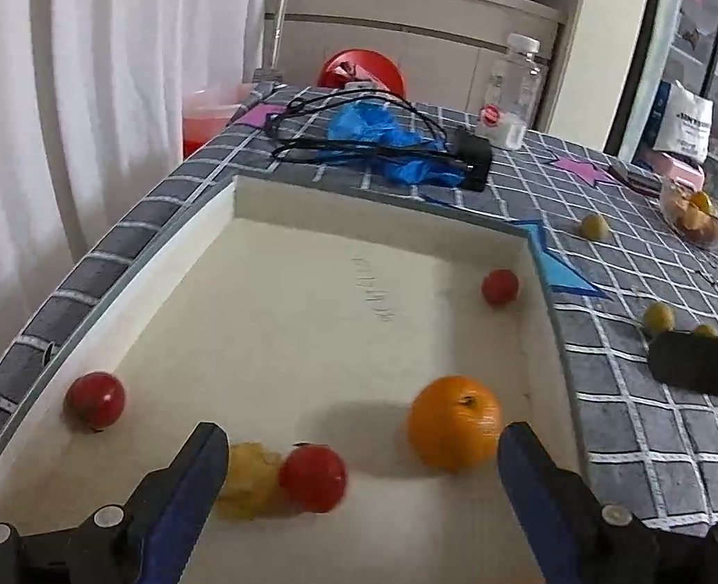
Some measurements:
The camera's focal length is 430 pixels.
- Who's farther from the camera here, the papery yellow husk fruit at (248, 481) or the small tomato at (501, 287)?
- The small tomato.
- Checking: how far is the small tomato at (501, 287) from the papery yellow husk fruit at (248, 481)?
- 18.8 cm.
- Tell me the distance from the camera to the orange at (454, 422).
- 14.7 cm.
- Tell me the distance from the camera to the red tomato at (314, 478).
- 13.2 cm.
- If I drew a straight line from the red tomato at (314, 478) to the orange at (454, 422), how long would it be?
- 5.4 cm.
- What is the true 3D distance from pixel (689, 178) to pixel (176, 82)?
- 194.9 cm.
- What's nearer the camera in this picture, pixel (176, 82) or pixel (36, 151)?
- Pixel (36, 151).
